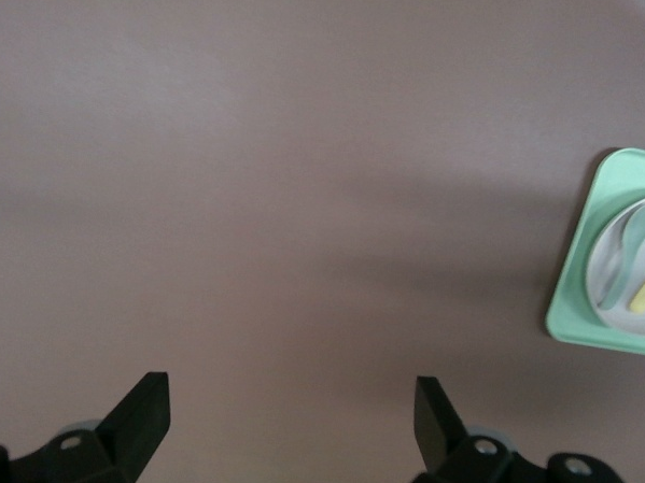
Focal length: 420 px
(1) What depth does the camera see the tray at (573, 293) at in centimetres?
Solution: The tray at (573, 293) is at a depth of 56.4 cm.
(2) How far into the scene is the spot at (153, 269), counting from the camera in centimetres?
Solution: The camera sees the spot at (153, 269) at a depth of 52.1 cm.
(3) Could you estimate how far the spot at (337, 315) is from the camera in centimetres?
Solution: In camera coordinates, the spot at (337, 315) has a depth of 55.2 cm.
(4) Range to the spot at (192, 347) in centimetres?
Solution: The range from the camera to the spot at (192, 347) is 54.8 cm.
